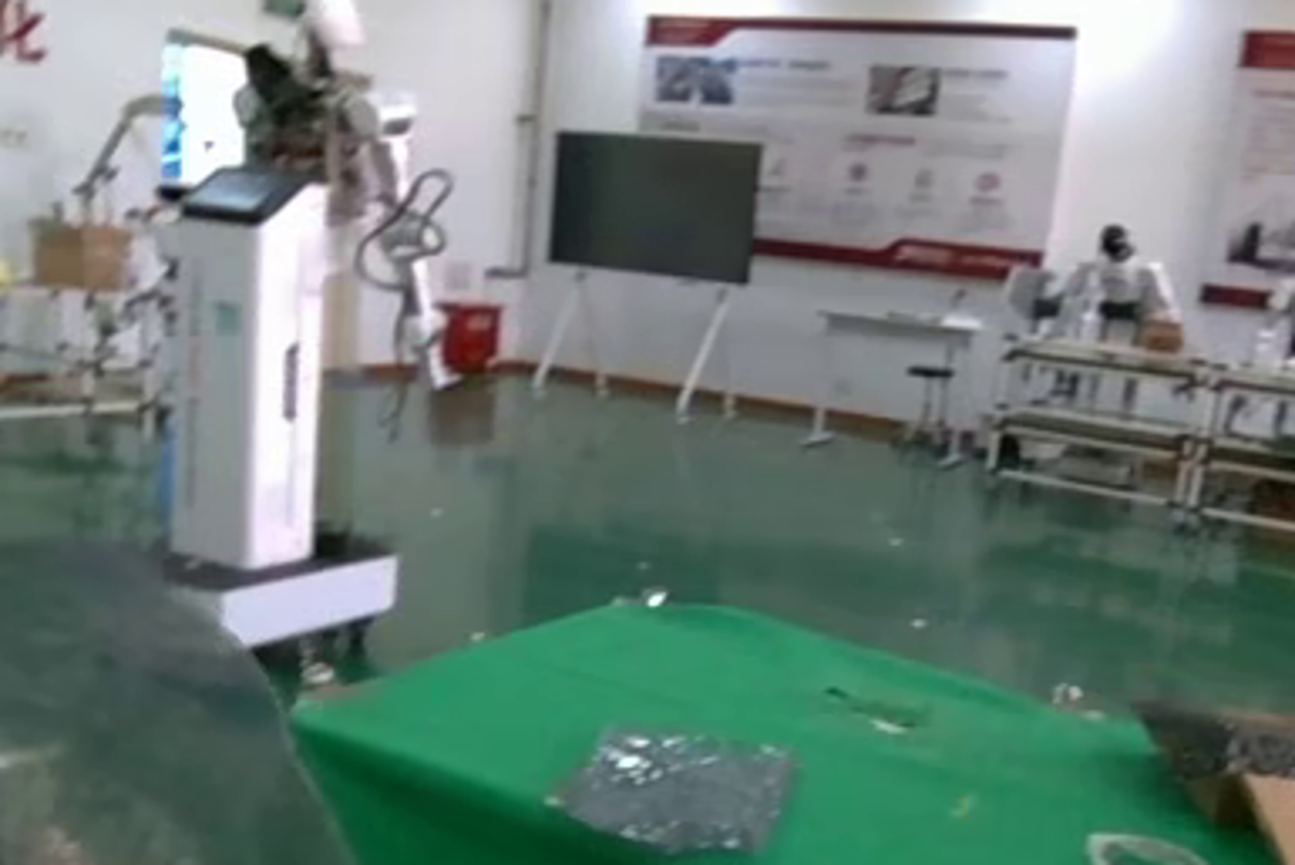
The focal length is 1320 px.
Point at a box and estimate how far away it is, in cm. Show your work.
Location: (75, 257)
Edges: (36, 253), (126, 260)
Span in pixels = √((126 - 36)² + (260 - 253)²) = 90 px
Actual span ≈ 34.1 cm
Distance from the camera = focal length × actual span / span in pixels = 1320 × 34.1 / 90 = 500.1 cm
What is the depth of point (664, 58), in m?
7.72
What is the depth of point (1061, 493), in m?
6.76
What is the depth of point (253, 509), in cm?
302.0
